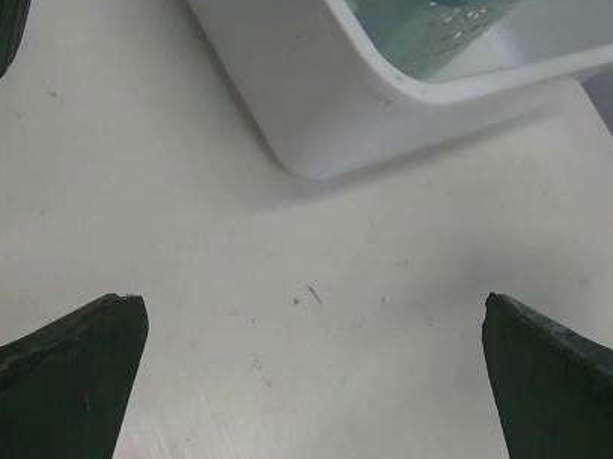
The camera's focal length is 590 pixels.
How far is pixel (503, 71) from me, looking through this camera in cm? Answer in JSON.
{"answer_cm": 37.1}
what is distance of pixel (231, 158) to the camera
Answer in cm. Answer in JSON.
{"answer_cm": 42.4}
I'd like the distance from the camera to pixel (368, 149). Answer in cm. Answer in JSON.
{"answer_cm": 39.9}
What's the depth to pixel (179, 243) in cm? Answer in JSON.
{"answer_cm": 37.5}
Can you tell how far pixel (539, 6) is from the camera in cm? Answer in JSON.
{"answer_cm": 60.3}
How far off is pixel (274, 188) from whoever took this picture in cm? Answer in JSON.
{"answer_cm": 42.9}
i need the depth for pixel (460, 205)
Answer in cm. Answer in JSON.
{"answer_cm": 51.6}
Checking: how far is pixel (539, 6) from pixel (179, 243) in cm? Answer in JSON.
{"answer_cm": 45.8}
